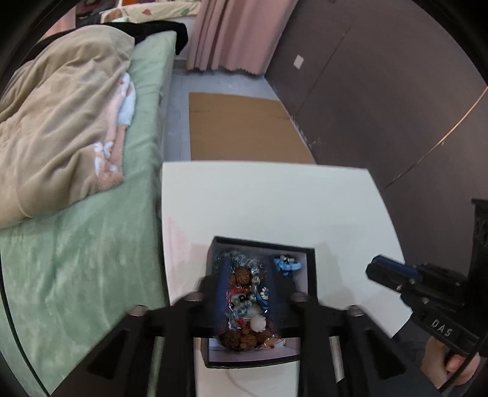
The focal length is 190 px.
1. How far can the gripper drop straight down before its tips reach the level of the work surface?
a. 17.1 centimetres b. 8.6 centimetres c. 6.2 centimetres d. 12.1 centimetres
b.
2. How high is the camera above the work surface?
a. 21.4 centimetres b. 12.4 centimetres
a.
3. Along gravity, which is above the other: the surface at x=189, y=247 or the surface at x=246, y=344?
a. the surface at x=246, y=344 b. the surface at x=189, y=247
a.
